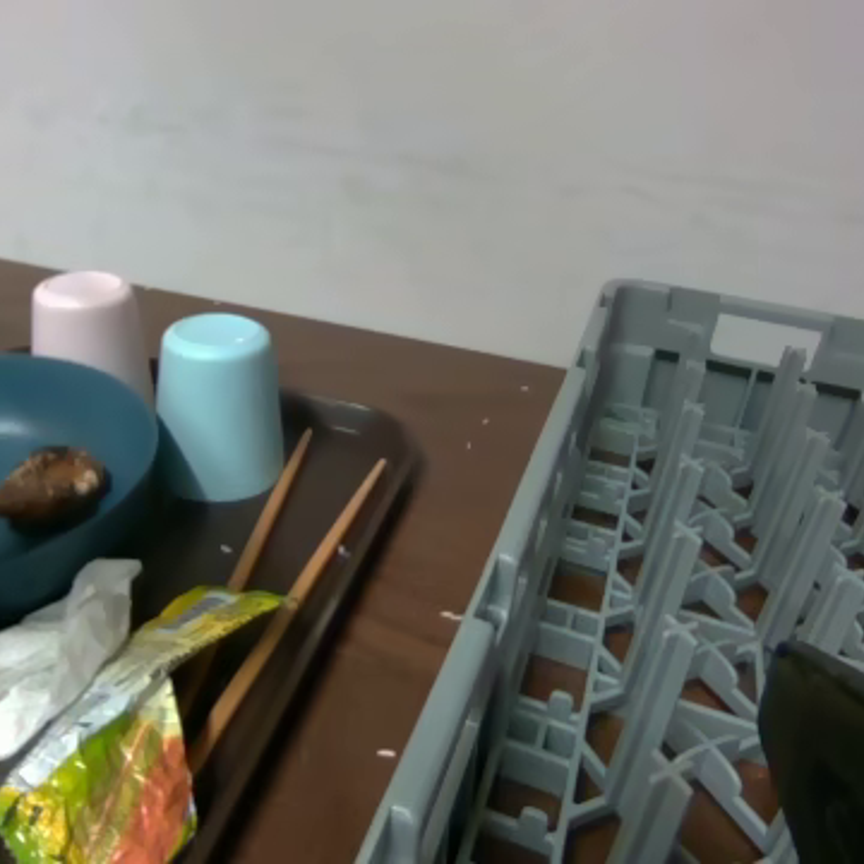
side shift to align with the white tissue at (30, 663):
11.7 centimeters left
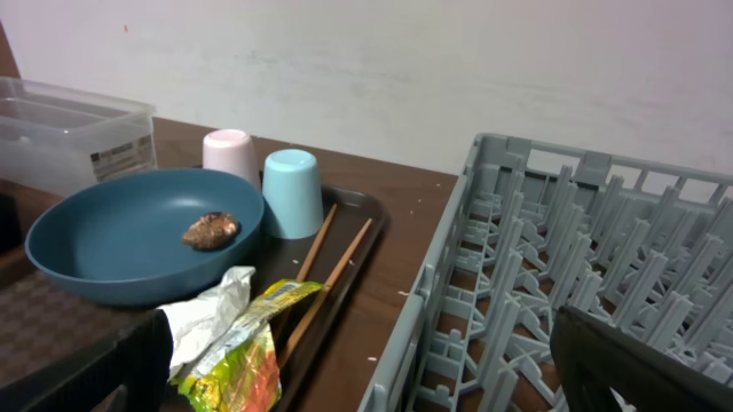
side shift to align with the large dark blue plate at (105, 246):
26.4 centimeters left
